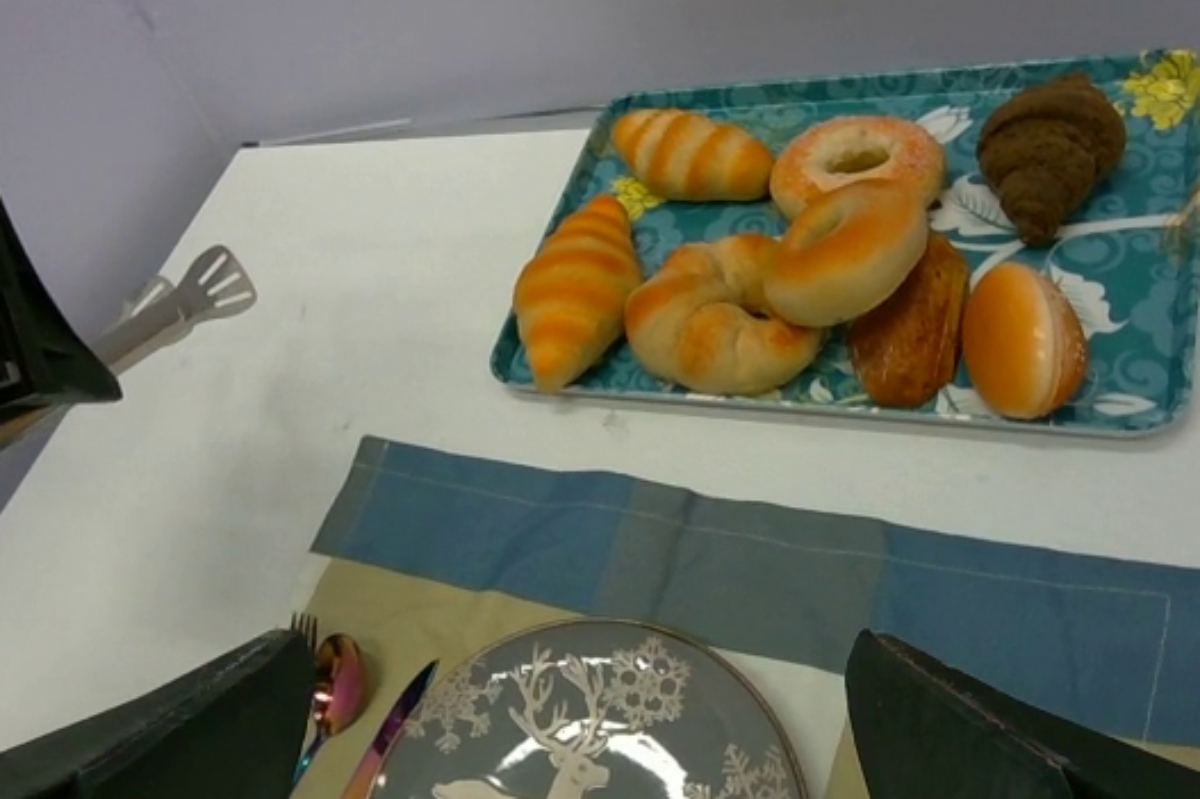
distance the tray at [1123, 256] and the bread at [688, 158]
approx. 25.3 cm
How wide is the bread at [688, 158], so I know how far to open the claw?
approx. 5.4 cm
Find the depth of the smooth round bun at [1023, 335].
approx. 40.9 cm
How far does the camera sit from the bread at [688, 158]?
approx. 56.3 cm
